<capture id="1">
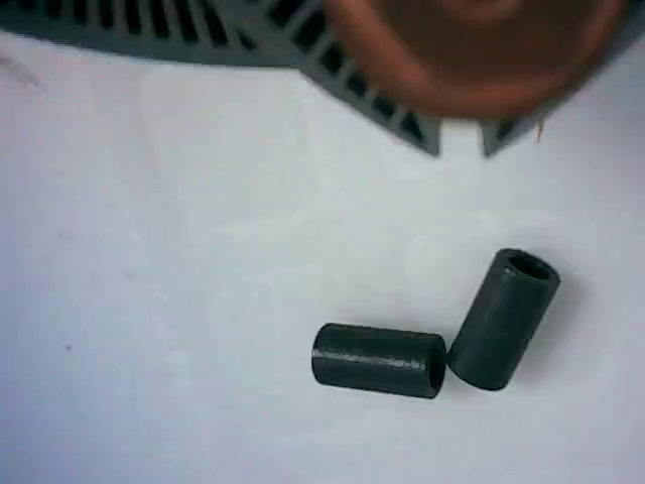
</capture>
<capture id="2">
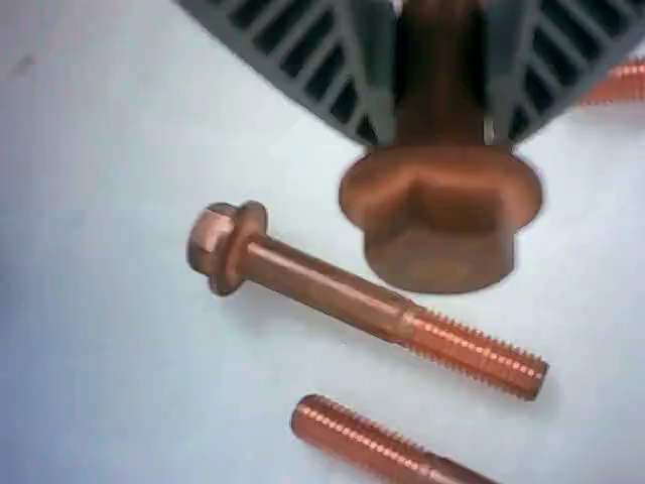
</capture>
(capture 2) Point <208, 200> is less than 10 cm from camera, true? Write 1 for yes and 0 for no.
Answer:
0
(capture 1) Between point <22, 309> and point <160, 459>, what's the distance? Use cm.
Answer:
8.8 cm.
